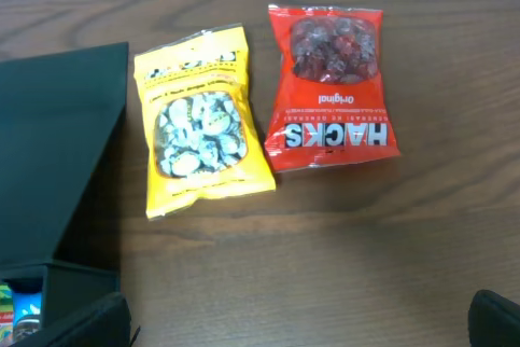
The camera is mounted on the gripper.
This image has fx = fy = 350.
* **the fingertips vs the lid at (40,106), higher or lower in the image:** Lower
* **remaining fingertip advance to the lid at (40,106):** 28.5 cm
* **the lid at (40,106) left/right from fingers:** Left by 26.2 cm
